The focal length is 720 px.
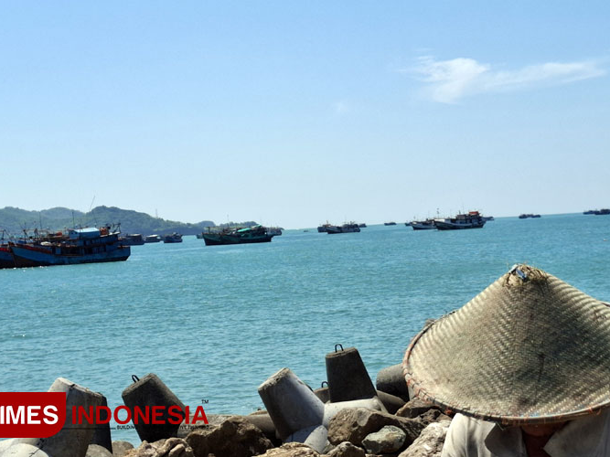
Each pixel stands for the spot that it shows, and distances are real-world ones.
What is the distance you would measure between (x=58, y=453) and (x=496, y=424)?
5896mm

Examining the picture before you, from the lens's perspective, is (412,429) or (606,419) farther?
(412,429)

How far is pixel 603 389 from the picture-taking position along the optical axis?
87.8 inches

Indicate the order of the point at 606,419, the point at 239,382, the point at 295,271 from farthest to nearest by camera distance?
the point at 295,271 > the point at 239,382 > the point at 606,419

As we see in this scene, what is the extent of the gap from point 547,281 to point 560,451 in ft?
1.79

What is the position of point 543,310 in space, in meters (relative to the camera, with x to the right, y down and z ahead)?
(0.79, 0.27, 2.40)

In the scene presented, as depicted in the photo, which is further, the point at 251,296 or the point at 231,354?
the point at 251,296

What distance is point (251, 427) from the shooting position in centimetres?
795

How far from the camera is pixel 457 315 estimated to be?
2621 mm

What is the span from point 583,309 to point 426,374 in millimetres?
562

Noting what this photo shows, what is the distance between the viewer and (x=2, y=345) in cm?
2635

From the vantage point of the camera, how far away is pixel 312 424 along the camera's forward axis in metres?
8.38

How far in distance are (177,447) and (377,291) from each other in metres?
31.5

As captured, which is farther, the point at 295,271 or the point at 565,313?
the point at 295,271

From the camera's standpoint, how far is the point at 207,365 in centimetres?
1862

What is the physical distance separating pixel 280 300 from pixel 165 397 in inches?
1096

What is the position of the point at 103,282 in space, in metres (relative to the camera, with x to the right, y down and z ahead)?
(-17.22, 4.66, 61.62)

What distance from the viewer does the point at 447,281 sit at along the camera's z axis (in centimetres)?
4221

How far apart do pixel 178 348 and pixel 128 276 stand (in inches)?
1934

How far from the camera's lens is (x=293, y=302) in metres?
35.3

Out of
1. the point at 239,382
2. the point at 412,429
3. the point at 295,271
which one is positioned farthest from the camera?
the point at 295,271

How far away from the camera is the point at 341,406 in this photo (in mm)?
8874

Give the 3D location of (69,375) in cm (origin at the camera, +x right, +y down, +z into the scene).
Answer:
(-622, 387, 1897)
